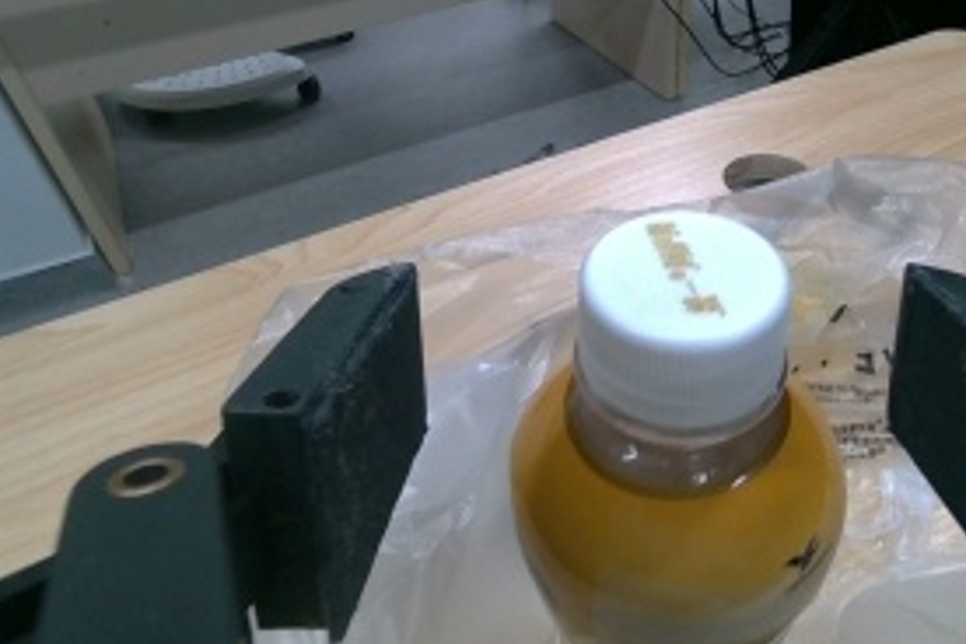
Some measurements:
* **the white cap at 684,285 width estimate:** 3cm
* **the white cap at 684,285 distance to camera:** 10cm
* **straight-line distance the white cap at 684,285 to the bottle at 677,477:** 3cm
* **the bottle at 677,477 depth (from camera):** 11cm
